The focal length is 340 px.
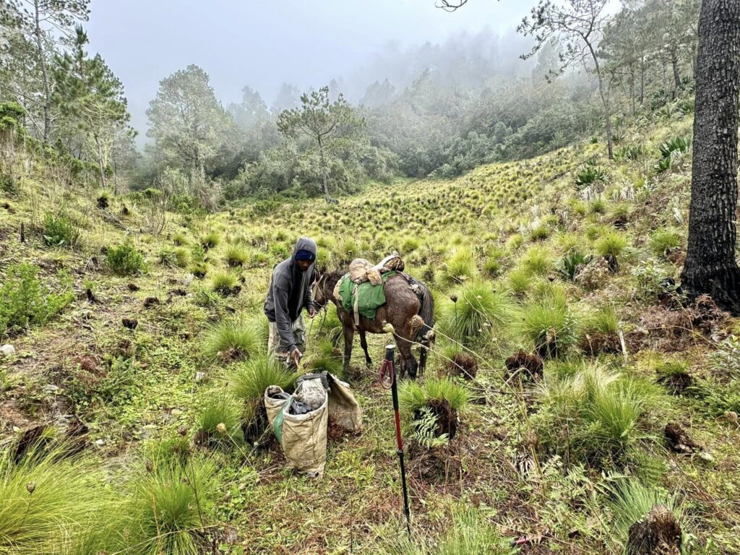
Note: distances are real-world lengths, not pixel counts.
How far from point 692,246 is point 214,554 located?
5.63 metres

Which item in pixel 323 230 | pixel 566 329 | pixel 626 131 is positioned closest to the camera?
pixel 566 329

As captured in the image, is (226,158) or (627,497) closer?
(627,497)

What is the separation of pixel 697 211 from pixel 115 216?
40.7ft

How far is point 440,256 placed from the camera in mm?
9375

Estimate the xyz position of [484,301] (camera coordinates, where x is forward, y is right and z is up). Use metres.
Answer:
(4.88, 1.67, -0.35)

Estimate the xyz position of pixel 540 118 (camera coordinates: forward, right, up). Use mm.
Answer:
(38406, 19501, 18177)

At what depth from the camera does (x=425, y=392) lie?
10.5 feet

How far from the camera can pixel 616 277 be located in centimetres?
542

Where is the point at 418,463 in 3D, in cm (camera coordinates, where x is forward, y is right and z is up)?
(277, 40, -154)

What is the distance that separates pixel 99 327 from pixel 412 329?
4.19 meters

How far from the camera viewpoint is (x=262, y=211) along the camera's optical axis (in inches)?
755

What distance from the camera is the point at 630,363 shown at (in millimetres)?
3473

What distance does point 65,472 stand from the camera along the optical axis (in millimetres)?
2230

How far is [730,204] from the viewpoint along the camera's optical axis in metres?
3.84

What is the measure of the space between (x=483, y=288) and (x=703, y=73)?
350 cm

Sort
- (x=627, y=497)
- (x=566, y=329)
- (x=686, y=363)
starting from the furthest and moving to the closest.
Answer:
1. (x=566, y=329)
2. (x=686, y=363)
3. (x=627, y=497)

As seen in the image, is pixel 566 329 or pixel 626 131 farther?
pixel 626 131

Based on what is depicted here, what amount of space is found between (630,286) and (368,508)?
4.77 meters

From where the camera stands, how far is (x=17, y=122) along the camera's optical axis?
32.8ft

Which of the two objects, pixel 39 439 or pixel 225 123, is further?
pixel 225 123

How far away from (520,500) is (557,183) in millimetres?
16033

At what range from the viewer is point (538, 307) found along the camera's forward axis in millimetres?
4355
